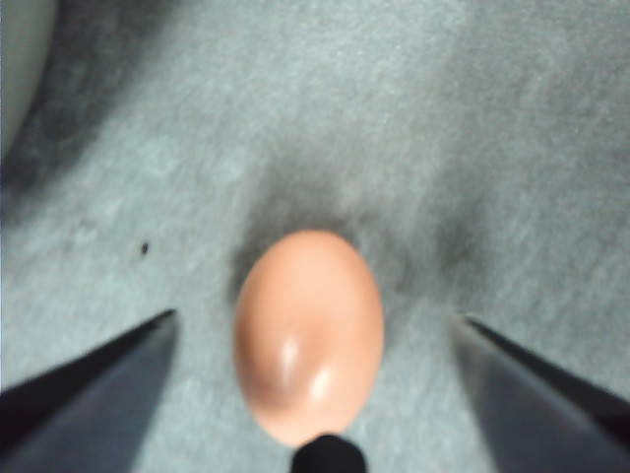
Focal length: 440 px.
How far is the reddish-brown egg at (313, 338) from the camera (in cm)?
12.3
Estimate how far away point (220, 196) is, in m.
0.151
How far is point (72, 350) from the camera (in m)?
0.155
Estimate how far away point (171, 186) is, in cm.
15.3
